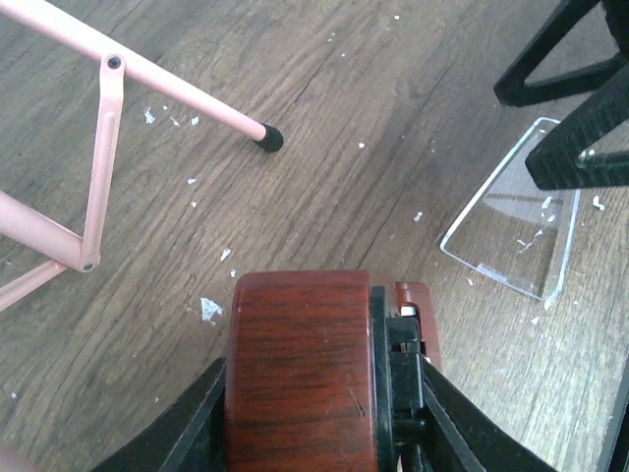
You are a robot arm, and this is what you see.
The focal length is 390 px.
Should the camera pan left to bring the pink pole at x=37, y=15 to the centre of the shot?
yes
Suppose a fan blew on the pink pole at x=37, y=15 from the side that faces the centre of the picture. Which way would it get pushed, right or left?
left
